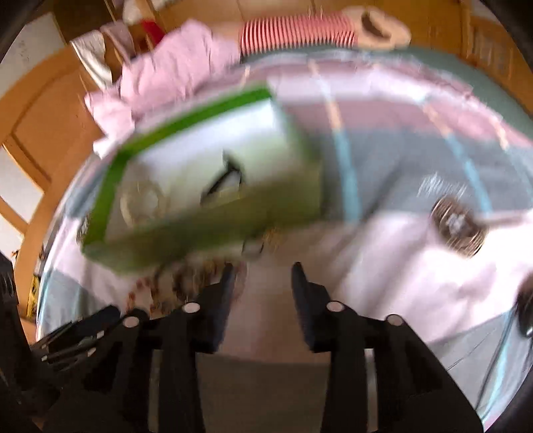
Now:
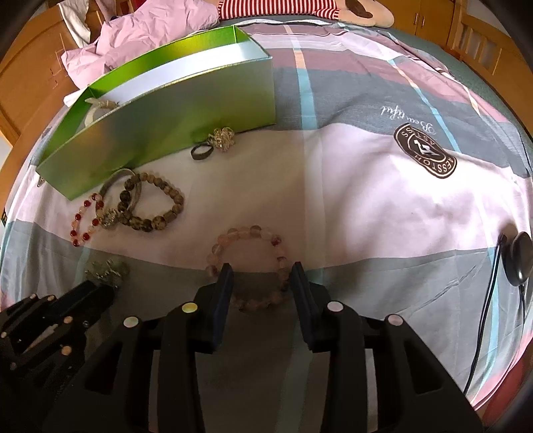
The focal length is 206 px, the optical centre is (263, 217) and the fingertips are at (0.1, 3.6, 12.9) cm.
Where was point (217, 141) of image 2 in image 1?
[267, 242]
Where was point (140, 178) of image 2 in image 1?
[193, 272]
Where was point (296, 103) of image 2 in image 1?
[338, 184]
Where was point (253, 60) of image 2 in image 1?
[300, 170]
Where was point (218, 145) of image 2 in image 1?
[268, 245]
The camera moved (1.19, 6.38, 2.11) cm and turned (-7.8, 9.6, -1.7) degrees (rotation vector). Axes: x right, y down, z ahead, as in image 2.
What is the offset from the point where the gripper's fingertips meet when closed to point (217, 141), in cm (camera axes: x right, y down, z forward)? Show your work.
Match in image 1: (267, 242)
Lens distortion: too large to triangulate
Depth ~ 16.9 cm
Right of the camera ~ -4.1 cm
Down from the camera ~ -6.7 cm
From the fingertips = (right, down, depth) - fingertips = (-4.1, -6.7, 16.9) - (0.1, 3.6, 12.9) = (-4.2, -10.3, 4.0) cm
Between the fingers? no
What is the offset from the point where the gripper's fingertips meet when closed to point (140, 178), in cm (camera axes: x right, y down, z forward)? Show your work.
Match in image 1: (193, 272)
Lens distortion: too large to triangulate
Depth ~ 16.3 cm
Right of the camera ~ -11.4 cm
Down from the camera ~ -3.6 cm
From the fingertips = (right, down, depth) - fingertips = (-11.4, -3.6, 16.3) - (0.1, 3.6, 12.9) = (-11.5, -7.2, 3.4) cm
Between the fingers? no
